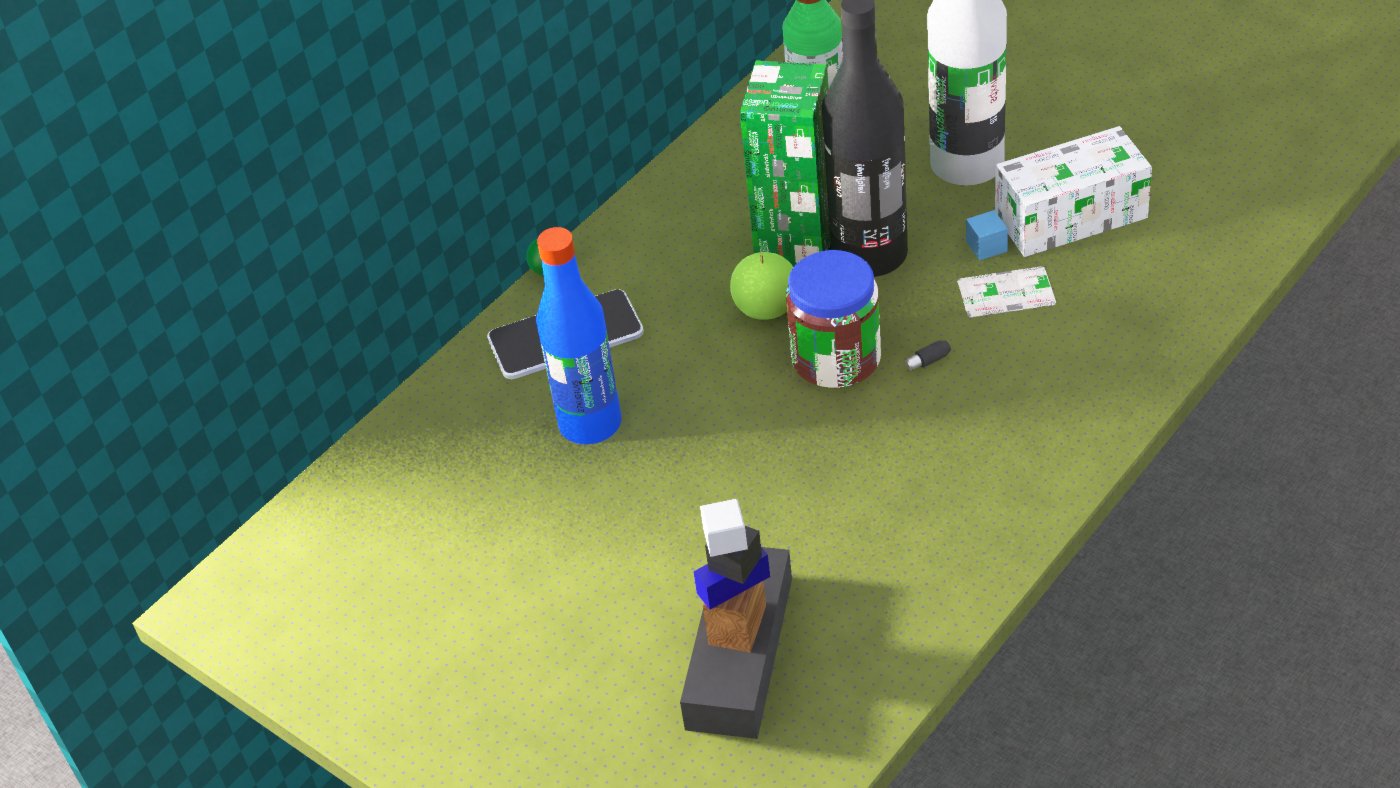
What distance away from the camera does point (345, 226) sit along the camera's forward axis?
232.9 cm

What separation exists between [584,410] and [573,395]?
2.2 centimetres

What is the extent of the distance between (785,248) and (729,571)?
19.48 inches

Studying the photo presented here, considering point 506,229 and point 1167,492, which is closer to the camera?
point 506,229

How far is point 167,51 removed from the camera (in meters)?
2.016

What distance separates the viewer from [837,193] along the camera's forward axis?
201.3 cm

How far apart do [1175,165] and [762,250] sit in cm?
43.5

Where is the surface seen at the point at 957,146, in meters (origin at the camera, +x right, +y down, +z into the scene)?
(0.258, -0.248, 2.119)

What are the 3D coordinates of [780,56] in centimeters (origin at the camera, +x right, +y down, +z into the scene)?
(8.8, -37.1, 232.6)

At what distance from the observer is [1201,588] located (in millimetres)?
2945

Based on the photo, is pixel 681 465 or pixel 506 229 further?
pixel 506 229

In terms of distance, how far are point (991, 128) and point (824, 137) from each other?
0.214 meters

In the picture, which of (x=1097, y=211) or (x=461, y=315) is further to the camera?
(x=461, y=315)

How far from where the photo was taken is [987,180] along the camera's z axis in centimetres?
215.5

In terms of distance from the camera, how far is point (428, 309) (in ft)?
8.241

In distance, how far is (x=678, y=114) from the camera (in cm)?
277.2

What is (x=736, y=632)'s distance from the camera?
1.716 meters
